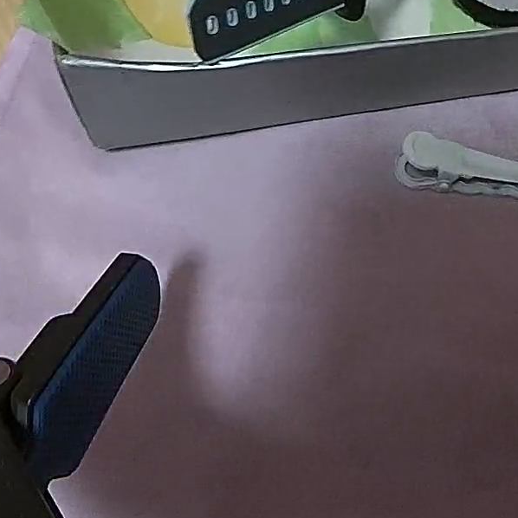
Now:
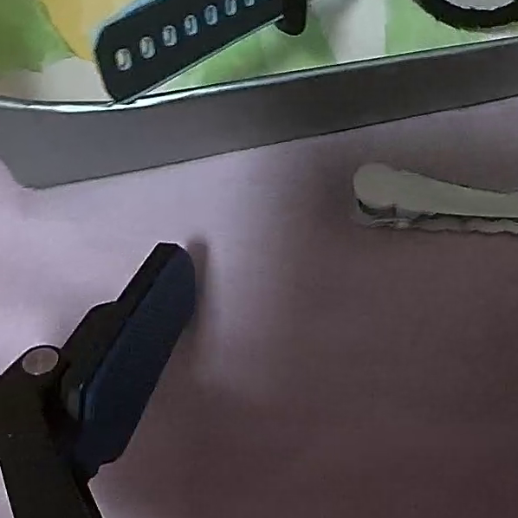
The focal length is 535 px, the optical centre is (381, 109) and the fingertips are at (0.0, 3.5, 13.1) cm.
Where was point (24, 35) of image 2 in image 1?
[105, 17]
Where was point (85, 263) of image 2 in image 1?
[151, 216]
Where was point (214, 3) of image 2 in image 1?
out of view
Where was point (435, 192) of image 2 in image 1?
[473, 160]
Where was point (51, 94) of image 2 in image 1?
[138, 58]
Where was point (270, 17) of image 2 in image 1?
[333, 5]
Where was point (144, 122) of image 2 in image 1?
[219, 88]
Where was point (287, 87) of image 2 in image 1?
[347, 60]
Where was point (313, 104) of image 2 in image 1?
[366, 81]
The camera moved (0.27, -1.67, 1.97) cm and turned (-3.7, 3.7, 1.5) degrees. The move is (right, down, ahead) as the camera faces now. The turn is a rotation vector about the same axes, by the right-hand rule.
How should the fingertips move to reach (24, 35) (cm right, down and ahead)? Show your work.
In image 1: (105, 17)
Lens distortion: significant, but it mostly cancels in the depth
With the camera's turn undone = (105, 17) rotated by (3.7, -3.7, -1.5) degrees = (53, -15)
Disparity in y = -15 − 35 = -50 px
Pixels from centre = -15 − 109 = -124 px
Depth = (focal length × move down − pixels from centre × move ahead) ÷ disparity = (535 × (-1.67) − (-124) × 1.97) ÷ (-50) = (-893.45 − (-244.28)) ÷ (-50) = -649.17 ÷ (-50) = 13.0 cm
Right of the camera ≈ -10.4 cm
Down from the camera ≈ -2.2 cm
Offset = (right, down, depth) − fingertips = (-10.4, -2.2, 13.0) − (0.0, 3.5, 13.1) = (-10.4, -5.7, -0.1) cm
Would the fingertips close on that exact spot? no
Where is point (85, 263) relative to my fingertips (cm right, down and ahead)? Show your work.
In image 1: (151, 216)
Lens distortion: too large to triangulate
Depth by eye ≈ 11.5 cm
Right of the camera ≈ -7.4 cm
Down from the camera ≈ 3.9 cm
Offset = (right, down, depth) − fingertips = (-7.4, 3.9, 11.5) − (0.0, 3.5, 13.1) = (-7.4, 0.4, -1.6) cm
Would the fingertips close on that exact spot? no
